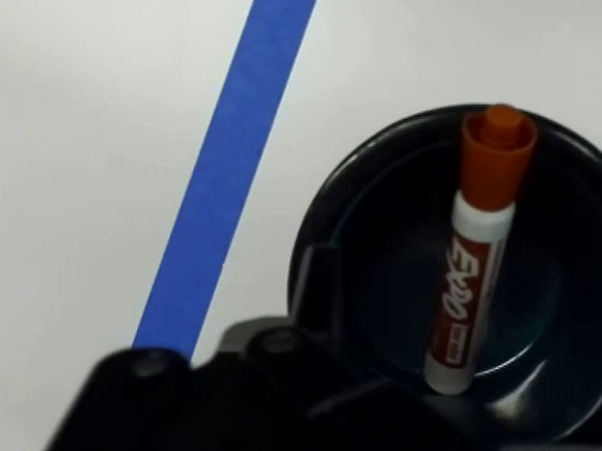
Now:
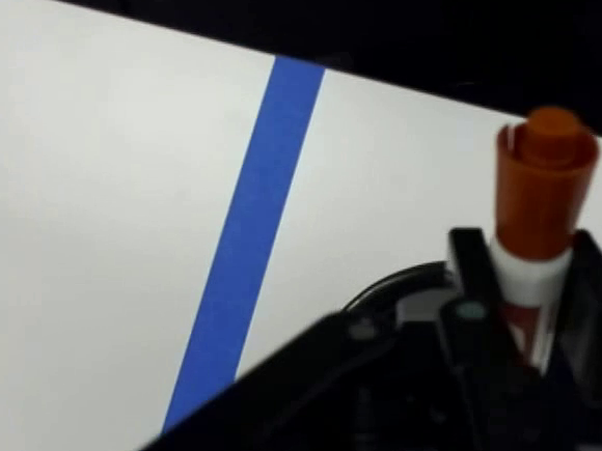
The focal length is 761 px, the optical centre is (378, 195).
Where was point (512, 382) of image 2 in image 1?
on the gripper
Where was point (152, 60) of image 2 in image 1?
out of view
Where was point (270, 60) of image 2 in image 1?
out of view
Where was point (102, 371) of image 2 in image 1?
[88, 230]
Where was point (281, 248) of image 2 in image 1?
[289, 109]
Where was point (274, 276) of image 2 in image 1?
[279, 139]
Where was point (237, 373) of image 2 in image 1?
[233, 242]
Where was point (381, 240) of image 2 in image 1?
[400, 107]
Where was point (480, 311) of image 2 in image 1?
on the gripper
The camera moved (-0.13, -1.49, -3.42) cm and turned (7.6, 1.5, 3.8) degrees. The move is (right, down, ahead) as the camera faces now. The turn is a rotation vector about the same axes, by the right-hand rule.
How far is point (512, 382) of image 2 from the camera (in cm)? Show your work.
In image 1: it moves with the camera, so can't triangulate
Depth ≈ 10.1 cm
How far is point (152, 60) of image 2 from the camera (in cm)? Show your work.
In image 1: out of view, so can't triangulate
Depth ≈ 35.4 cm
